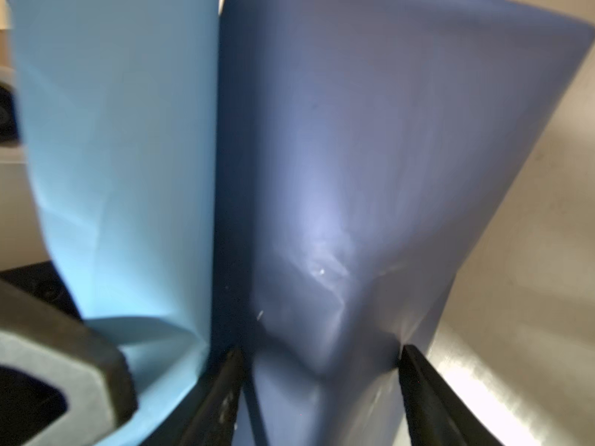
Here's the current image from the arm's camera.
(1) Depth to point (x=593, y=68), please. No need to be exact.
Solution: 71 mm
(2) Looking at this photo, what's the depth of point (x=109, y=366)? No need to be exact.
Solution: 63 mm
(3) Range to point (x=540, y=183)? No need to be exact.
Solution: 82 mm
